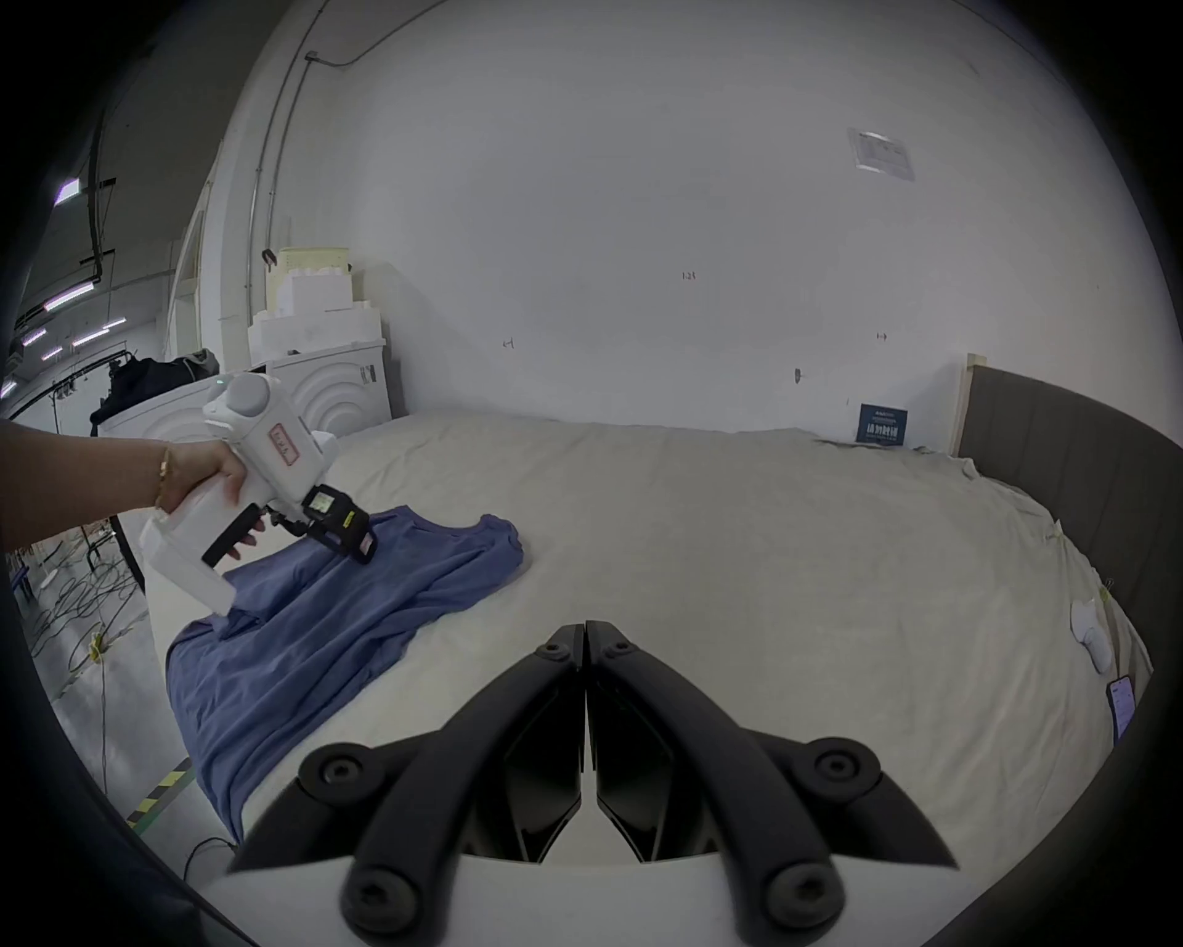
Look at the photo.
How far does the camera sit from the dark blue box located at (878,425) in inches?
33.2

